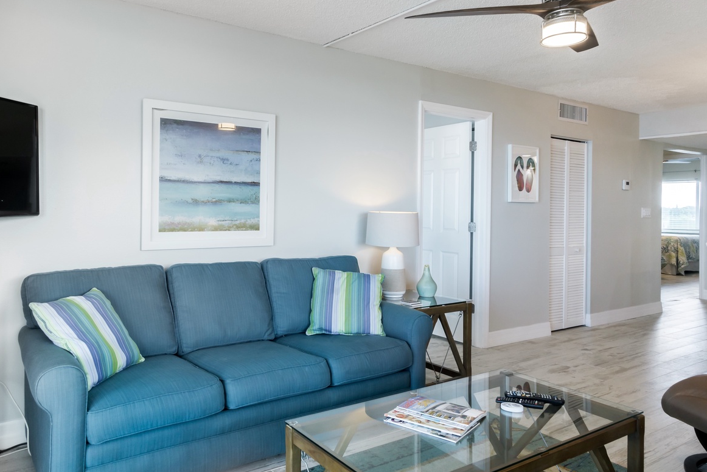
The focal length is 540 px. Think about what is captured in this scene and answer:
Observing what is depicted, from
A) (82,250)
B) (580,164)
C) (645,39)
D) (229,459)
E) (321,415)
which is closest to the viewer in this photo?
(321,415)

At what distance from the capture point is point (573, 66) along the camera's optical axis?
4.34m

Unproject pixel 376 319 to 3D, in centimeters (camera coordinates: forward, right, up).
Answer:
(315, 13, -48)

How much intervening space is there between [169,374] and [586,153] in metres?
5.07

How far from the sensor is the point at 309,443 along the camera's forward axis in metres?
1.73

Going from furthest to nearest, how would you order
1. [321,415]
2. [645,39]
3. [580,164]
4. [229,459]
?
[580,164] > [645,39] > [229,459] > [321,415]

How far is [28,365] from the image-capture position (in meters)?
2.02

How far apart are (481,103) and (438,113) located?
489 mm

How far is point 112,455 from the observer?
201 centimetres

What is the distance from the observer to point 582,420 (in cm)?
204

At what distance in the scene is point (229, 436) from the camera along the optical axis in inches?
92.2

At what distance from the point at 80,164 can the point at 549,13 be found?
2405 millimetres

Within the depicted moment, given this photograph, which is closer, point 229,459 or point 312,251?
point 229,459

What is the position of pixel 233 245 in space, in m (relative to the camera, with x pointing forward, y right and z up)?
(3.35, -0.76, -0.06)

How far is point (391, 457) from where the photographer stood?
1.69 meters

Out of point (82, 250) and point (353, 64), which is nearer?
point (82, 250)

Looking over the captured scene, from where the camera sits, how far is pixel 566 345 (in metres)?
5.06

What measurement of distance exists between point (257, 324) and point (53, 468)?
1323mm

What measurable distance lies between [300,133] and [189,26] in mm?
980

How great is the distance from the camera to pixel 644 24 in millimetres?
3394

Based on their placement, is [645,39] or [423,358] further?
[645,39]

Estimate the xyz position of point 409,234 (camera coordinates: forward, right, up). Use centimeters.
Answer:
(377, 38, 1)

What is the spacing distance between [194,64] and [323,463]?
245 centimetres
